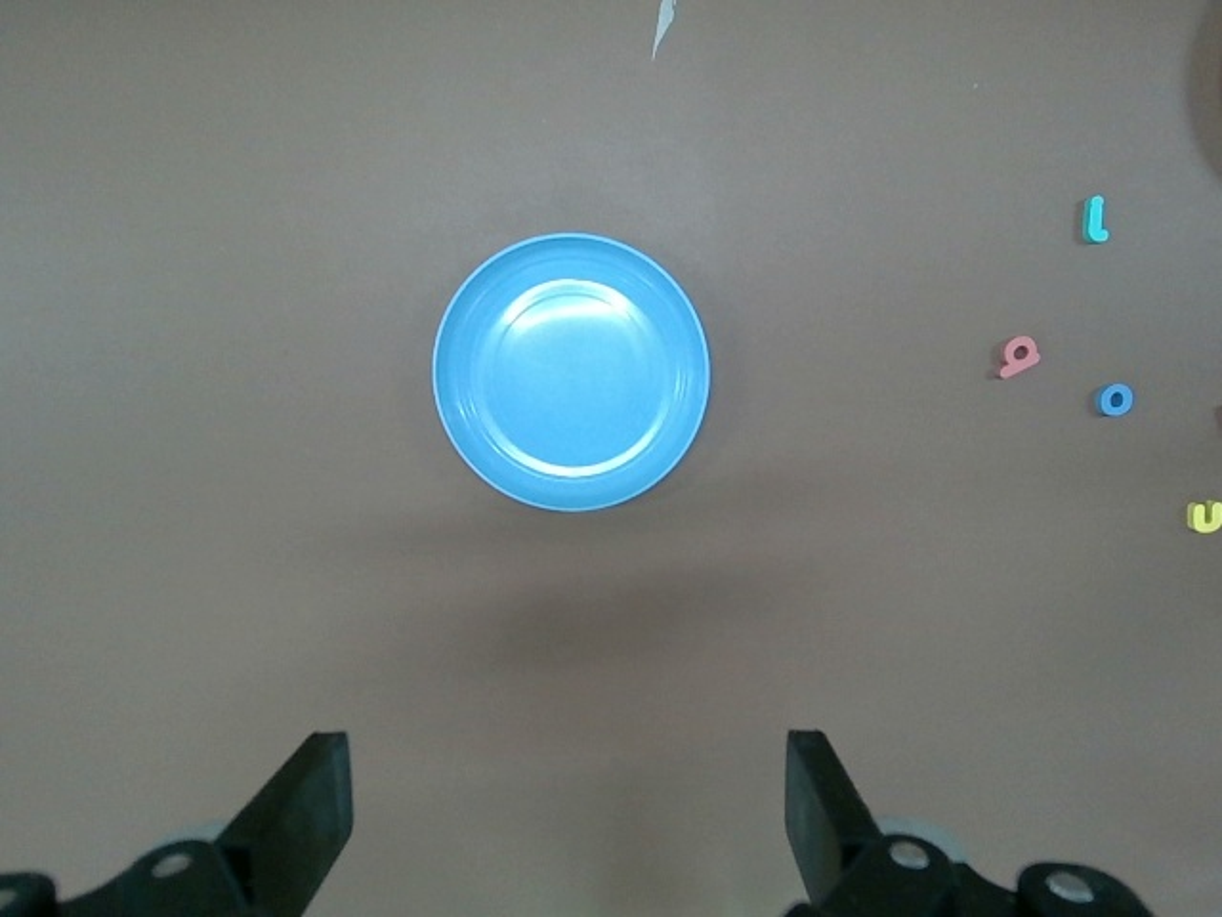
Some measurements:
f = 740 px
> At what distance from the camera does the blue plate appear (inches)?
21.2 in
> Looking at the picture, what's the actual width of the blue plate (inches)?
7.7 in
